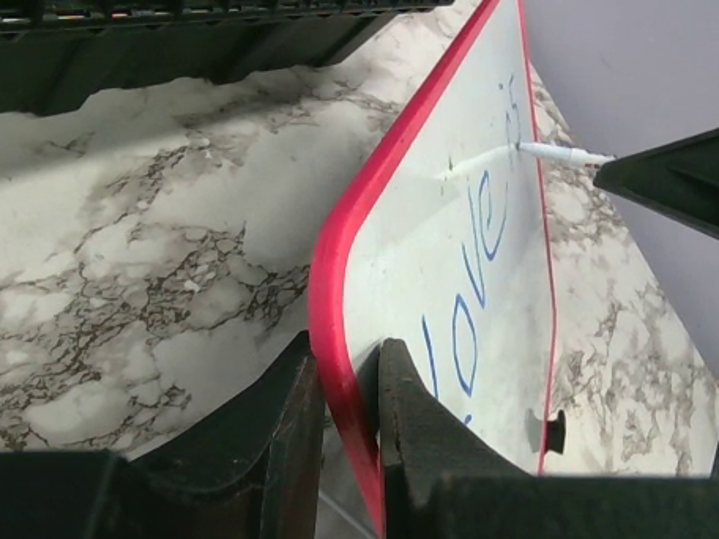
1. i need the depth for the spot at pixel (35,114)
About 11.5 inches
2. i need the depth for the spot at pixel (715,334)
About 31.6 inches
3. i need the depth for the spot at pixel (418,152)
About 7.3 inches
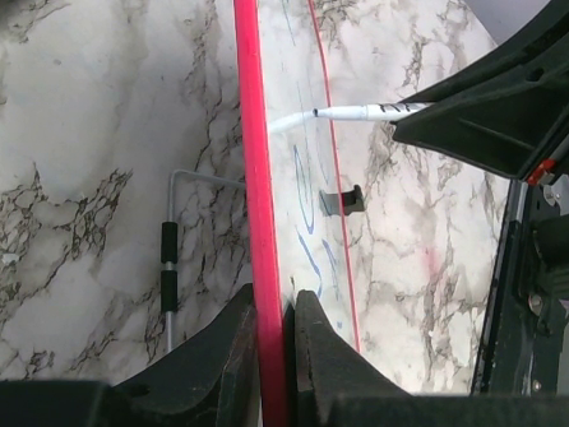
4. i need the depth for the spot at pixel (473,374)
About 19.3 inches
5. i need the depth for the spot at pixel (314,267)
About 7.3 inches
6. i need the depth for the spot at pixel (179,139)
About 14.2 inches
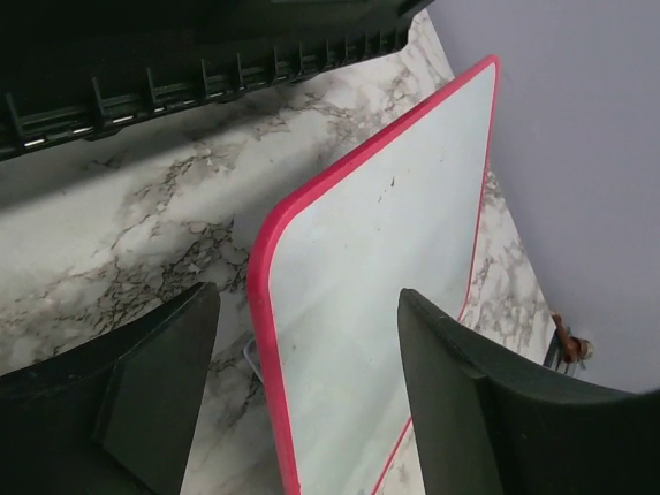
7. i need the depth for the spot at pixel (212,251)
About 12.8 inches
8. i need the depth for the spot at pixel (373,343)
About 10.4 inches
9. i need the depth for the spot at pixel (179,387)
About 4.4 inches
